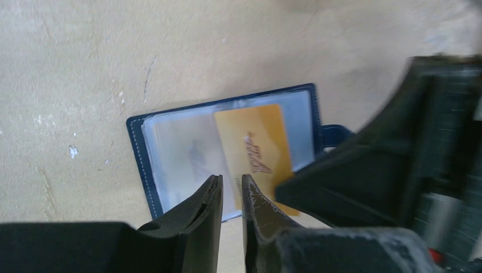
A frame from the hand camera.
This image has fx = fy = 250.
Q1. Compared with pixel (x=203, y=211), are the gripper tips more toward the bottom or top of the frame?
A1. top

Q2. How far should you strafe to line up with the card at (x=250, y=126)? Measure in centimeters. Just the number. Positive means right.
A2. +1.2

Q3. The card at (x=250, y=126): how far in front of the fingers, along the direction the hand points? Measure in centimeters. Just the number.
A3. 4.0

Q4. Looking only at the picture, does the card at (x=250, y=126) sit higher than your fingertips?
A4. yes

